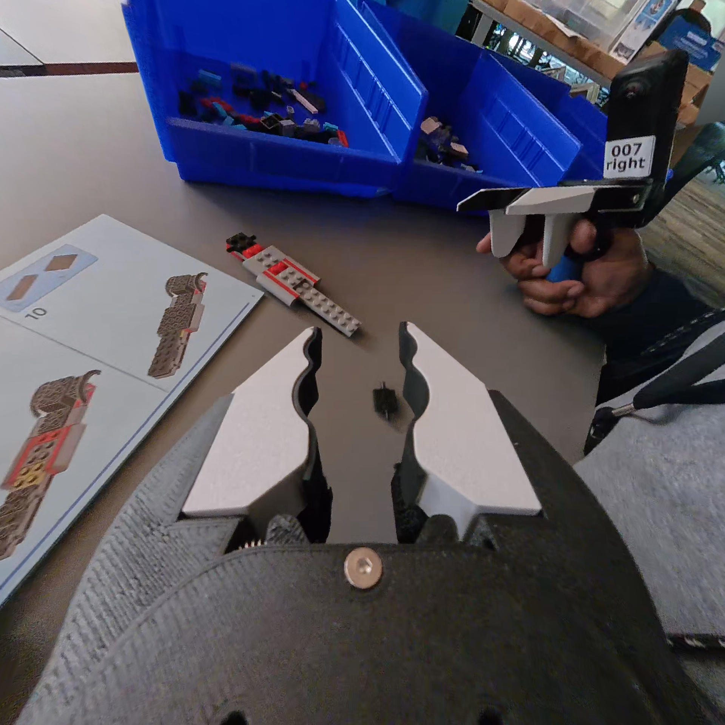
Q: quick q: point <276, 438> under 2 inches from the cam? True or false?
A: false
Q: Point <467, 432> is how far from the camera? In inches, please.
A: about 3 inches
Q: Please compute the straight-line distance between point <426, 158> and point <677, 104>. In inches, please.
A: about 10 inches
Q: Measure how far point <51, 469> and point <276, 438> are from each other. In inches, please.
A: about 5 inches
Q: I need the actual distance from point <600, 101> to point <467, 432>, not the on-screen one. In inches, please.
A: about 110 inches
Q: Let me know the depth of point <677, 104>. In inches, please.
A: about 9 inches
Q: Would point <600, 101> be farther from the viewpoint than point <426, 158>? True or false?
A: true
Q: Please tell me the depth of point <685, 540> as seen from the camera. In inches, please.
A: about 6 inches
